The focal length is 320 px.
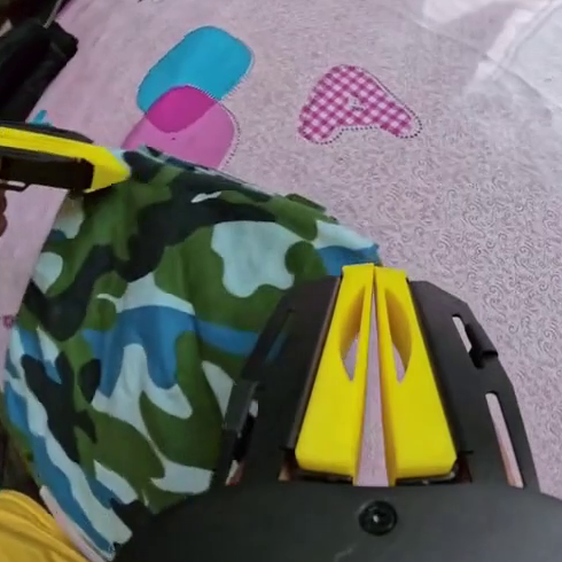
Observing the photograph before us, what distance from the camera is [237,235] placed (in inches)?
7.87

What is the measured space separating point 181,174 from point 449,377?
212 mm

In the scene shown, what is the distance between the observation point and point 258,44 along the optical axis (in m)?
0.276

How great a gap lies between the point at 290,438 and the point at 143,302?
17.7 centimetres

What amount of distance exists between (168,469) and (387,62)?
35.8 cm

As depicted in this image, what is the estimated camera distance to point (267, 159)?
251 millimetres

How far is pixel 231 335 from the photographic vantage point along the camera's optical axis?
197 millimetres

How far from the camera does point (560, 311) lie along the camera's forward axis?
0.164 metres

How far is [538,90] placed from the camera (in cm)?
18.3

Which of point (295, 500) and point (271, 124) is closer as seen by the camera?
point (295, 500)

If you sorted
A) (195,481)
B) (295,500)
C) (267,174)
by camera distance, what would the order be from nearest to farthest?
(295,500)
(195,481)
(267,174)

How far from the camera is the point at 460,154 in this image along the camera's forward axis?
200 mm

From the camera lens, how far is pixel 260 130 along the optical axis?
0.257m

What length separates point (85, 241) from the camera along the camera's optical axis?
0.783 ft

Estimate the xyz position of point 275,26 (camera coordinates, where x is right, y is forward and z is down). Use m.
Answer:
(-0.020, 0.274, -0.258)

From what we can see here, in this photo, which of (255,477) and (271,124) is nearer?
(255,477)

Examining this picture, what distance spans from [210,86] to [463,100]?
9.27 inches

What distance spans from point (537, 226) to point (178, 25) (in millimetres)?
448

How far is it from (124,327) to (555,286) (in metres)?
0.303

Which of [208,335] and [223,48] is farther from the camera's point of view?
[223,48]

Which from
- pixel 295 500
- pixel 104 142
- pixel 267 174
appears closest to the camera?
pixel 295 500

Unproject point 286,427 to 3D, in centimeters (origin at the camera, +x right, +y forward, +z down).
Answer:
(0.0, 6.7, 3.2)

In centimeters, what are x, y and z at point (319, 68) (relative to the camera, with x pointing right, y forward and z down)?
(2.5, 24.9, -18.7)
